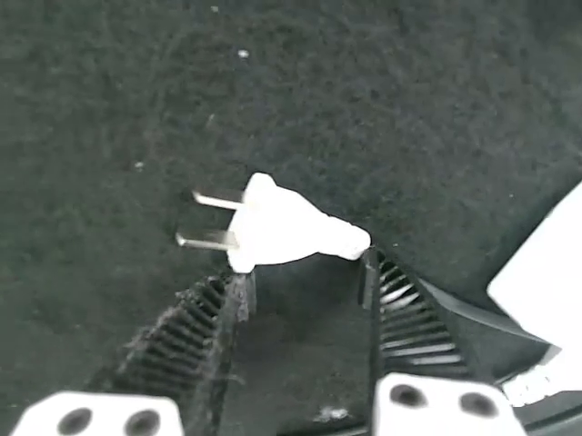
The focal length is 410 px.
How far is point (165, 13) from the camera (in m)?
0.085
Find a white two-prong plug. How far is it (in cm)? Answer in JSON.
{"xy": [277, 227], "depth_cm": 10.7}
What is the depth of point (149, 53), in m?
0.088
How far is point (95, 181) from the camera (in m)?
0.101
